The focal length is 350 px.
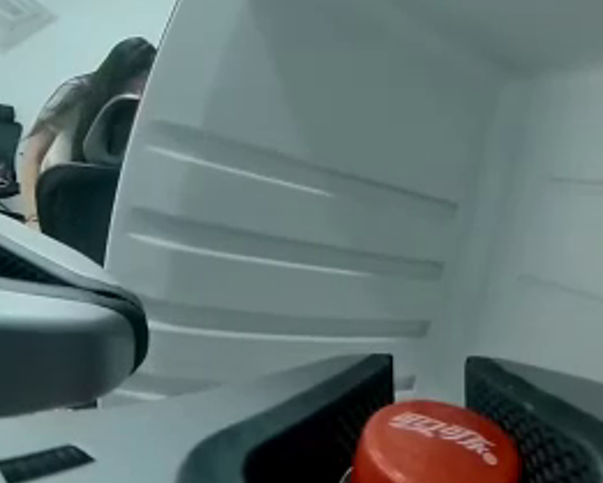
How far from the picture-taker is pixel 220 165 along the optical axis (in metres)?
0.190

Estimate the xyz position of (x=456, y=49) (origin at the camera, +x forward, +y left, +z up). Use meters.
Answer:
(0.186, -0.093, 0.124)

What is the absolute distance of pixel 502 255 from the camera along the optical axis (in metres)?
0.206

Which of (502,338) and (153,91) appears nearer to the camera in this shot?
(153,91)

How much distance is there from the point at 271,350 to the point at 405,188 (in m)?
0.131

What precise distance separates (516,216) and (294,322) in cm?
15.8

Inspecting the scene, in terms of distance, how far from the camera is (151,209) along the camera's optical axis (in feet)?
0.608

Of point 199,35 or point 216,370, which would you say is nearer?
point 199,35

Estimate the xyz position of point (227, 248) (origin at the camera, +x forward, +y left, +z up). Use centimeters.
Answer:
(20.3, 4.1, -0.4)

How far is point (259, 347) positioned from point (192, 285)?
5.5cm

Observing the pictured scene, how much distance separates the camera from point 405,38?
0.182 metres

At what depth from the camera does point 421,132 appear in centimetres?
20.5

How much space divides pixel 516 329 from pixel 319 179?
15.4cm

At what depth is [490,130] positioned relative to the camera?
212 millimetres

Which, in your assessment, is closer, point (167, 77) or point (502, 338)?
point (167, 77)

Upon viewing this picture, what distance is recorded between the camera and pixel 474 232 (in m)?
0.226

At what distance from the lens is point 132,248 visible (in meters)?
0.187

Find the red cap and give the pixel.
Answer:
(433, 458)
